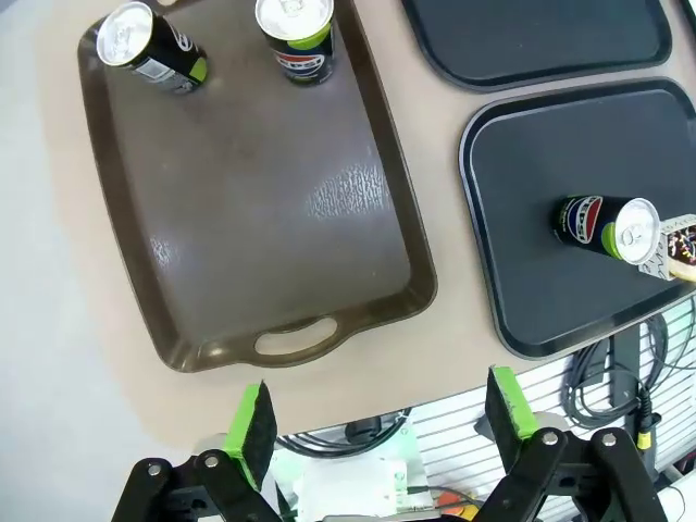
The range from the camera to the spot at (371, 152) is 35.0 centimetres.
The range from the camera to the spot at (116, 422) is 42.9 centimetres.
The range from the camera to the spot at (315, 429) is 41.4 centimetres.
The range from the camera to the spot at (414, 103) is 34.3 centimetres.
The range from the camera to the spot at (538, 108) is 33.7 centimetres.
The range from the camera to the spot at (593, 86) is 33.0 centimetres.
